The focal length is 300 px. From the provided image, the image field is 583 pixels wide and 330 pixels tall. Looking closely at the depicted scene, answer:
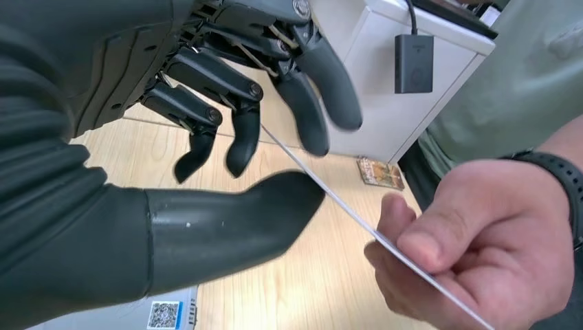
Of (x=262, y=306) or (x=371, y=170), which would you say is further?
(x=371, y=170)

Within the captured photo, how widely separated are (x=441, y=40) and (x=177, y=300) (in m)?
0.394

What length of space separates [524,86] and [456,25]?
0.299 metres

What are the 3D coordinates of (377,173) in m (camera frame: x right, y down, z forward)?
(0.136, 0.009, 0.480)

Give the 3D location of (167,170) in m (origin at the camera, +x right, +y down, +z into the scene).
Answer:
(-0.152, 0.003, 0.356)

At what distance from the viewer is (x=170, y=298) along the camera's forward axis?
238 millimetres

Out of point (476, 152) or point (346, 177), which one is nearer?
point (346, 177)

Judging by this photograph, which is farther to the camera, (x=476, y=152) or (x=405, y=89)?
(x=476, y=152)

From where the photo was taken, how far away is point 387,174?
1.595 feet

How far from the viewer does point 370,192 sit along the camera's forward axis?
449 millimetres

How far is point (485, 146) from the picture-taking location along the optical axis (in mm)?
612

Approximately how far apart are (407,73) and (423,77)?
2.1 cm

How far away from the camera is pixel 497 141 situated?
59.6 cm

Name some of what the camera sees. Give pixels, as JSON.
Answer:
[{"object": "ID card", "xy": [343, 205]}]

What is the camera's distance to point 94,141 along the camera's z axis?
0.346m

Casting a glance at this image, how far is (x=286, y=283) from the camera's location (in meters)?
0.307

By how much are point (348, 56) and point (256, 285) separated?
0.918 feet

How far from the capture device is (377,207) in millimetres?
432
